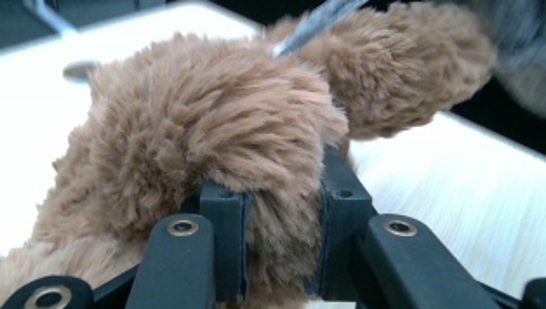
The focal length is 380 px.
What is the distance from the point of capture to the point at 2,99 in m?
0.33

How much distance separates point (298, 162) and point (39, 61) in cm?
40.7

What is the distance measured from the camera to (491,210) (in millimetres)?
340

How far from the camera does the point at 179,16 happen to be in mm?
525

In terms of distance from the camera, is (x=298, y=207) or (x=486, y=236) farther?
(x=486, y=236)

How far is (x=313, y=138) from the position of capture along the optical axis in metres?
0.09

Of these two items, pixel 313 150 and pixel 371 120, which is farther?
pixel 371 120

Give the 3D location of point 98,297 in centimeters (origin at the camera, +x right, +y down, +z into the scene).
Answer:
(-3.0, 2.5, 6.3)

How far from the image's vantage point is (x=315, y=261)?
0.08 m

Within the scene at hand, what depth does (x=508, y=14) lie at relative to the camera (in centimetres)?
17.3

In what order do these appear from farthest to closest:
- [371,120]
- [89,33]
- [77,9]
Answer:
[77,9] > [89,33] > [371,120]

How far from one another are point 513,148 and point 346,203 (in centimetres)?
42.1

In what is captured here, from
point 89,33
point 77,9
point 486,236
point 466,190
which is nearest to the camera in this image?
point 486,236

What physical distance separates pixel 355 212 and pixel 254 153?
25 mm

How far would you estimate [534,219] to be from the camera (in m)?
0.34

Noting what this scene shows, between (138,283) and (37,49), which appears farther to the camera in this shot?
(37,49)

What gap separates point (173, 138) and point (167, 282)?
40 mm

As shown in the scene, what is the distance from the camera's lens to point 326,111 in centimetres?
9.7

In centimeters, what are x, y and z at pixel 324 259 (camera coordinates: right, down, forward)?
(1.1, 2.3, 8.3)

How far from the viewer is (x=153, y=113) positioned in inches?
3.59

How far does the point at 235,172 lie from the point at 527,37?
0.16 metres

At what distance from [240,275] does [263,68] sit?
5.0 centimetres

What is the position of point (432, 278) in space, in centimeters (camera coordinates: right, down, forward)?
(2.4, 1.9, 6.0)
